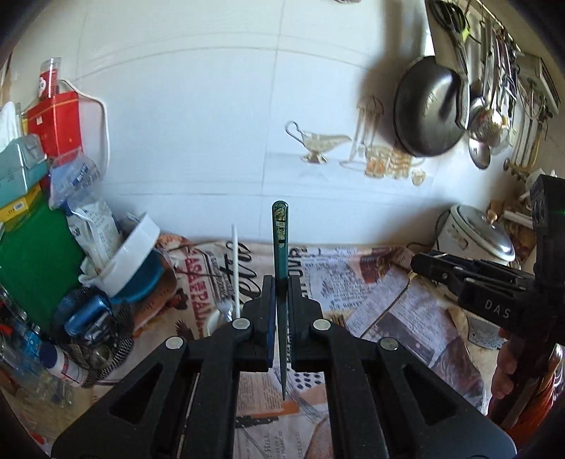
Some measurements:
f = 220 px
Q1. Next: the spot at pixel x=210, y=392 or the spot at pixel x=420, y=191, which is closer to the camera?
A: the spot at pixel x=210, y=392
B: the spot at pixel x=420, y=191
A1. A

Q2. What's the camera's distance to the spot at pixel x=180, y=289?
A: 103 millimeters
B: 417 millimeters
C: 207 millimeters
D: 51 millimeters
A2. B

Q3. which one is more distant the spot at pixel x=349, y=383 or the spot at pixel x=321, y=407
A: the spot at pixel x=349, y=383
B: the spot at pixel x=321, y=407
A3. B

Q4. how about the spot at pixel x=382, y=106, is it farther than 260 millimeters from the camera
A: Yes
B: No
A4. A

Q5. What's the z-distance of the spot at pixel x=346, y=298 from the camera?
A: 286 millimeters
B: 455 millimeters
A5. B

